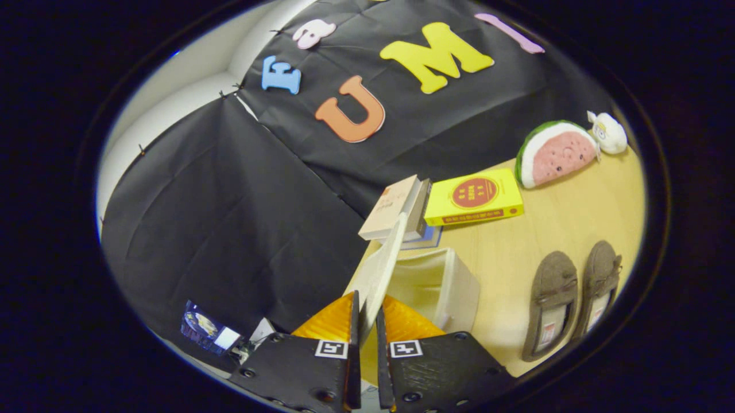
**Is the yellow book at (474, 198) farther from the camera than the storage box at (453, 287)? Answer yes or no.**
Yes.

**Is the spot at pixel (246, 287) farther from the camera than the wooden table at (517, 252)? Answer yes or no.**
Yes.

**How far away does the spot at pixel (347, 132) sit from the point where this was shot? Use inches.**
The depth is 32.1 inches.

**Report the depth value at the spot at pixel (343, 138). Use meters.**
Somewhere near 0.849 meters.

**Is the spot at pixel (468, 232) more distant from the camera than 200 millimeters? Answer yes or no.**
Yes.

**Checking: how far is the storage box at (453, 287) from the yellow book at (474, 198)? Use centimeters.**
Close to 32.9 centimeters.

